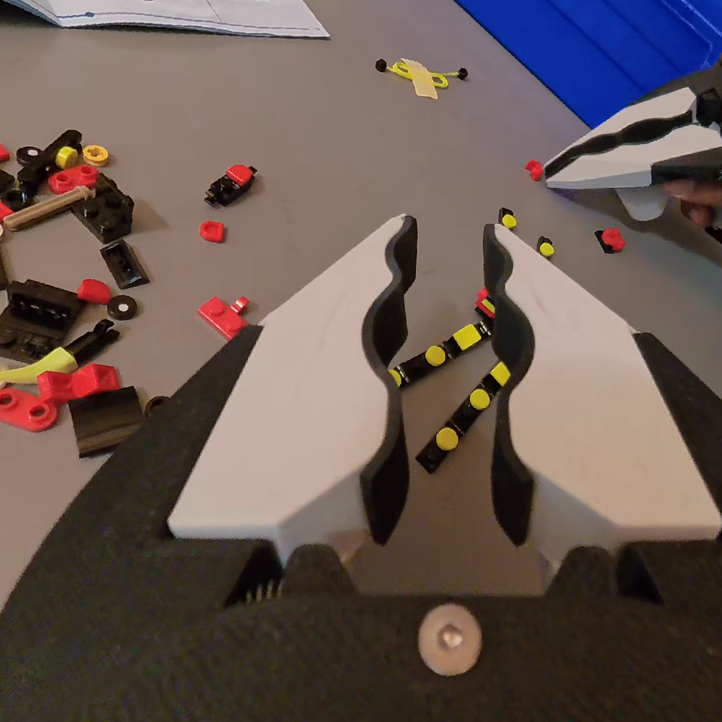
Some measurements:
As far as I can tell, the grey table at (305, 110) is 26.2 cm from the camera.
The camera is separated from point (78, 535) by 7.4 cm.
The distance from point (250, 384) to the grey table at (305, 110) is 21.7 cm.
Of point (250, 384) and the half-built spider model at (464, 419), the lower depth value goes to point (250, 384).
Seen from the camera, point (426, 447) lies at a depth of 19.8 cm.
In this image, the depth of point (642, 350) is roughly 8.4 cm.
The range from the camera to point (213, 110) is 23.8 cm.
